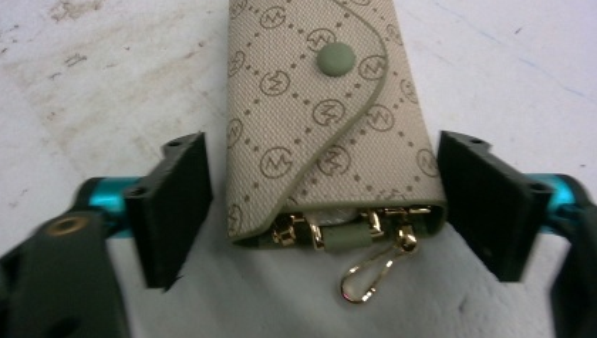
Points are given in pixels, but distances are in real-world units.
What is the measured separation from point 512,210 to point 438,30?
0.317 feet

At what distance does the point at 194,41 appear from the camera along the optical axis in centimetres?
12.6

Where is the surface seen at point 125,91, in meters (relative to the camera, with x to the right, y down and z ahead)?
(-0.065, -0.029, 0.115)

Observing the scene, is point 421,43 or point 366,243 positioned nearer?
point 366,243

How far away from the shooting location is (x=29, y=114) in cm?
11.0

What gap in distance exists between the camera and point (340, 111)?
0.078m

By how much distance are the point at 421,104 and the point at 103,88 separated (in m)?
0.121

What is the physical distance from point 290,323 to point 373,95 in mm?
65

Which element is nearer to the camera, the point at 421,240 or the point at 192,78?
the point at 421,240

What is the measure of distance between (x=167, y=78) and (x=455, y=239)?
0.117 meters

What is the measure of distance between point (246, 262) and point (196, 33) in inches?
3.76

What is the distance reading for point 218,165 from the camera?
10.3cm

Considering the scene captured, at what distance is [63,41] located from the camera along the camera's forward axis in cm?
12.5

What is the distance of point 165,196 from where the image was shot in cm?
6.7

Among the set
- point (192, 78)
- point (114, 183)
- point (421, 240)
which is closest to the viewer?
point (114, 183)

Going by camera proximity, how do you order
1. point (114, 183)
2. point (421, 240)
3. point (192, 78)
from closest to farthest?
point (114, 183), point (421, 240), point (192, 78)

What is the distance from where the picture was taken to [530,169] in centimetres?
10.7

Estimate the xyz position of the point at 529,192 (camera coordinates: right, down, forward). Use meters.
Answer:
(0.047, 0.005, 0.063)

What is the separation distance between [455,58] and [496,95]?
0.073 ft

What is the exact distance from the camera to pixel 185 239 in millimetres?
76

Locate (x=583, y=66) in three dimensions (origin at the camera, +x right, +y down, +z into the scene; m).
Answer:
(0.116, -0.042, 0.126)

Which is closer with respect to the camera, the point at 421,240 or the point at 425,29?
the point at 421,240

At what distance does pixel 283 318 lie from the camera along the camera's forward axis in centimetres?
8.5
